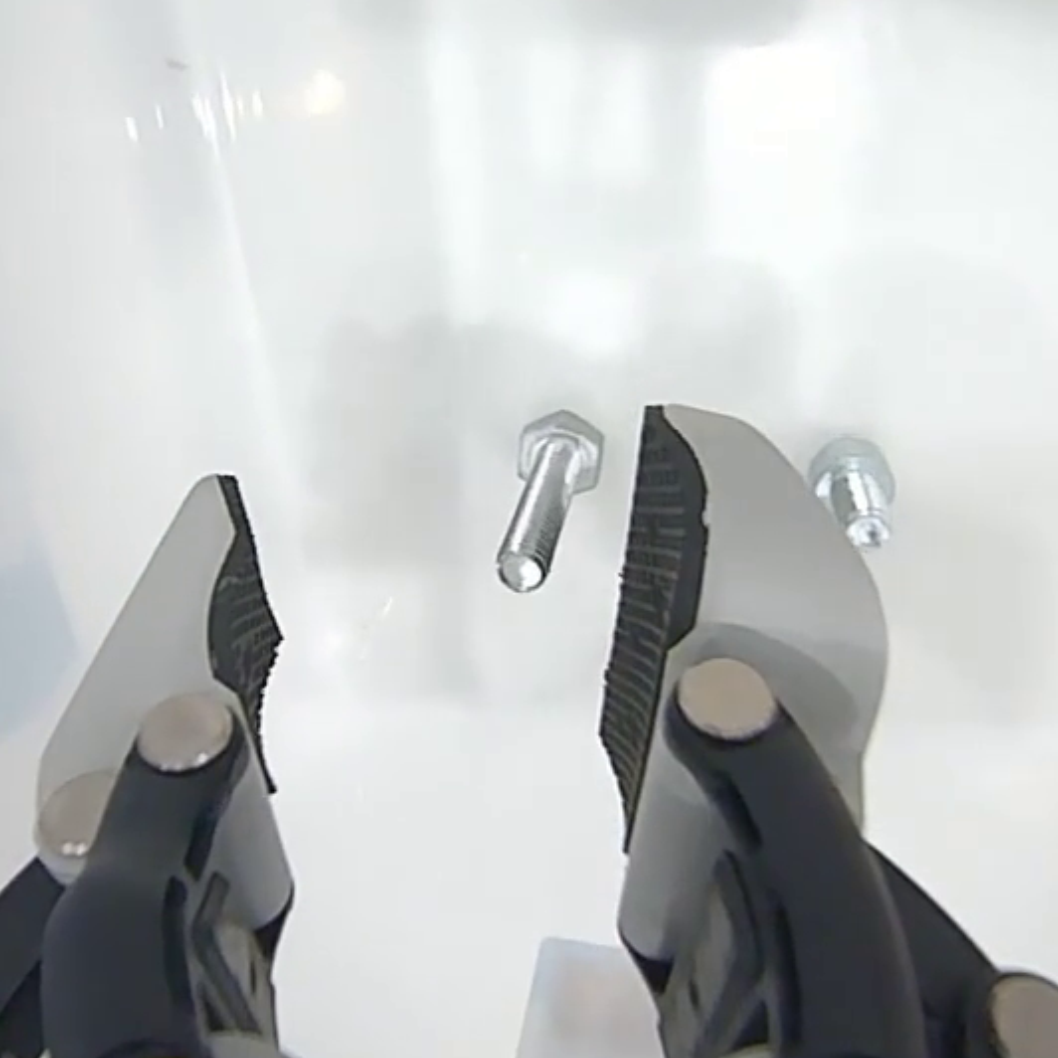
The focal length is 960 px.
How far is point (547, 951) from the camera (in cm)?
15.1
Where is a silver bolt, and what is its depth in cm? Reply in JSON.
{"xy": [852, 476], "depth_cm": 15.4}
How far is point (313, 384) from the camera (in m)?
0.171
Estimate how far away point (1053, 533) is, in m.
0.156
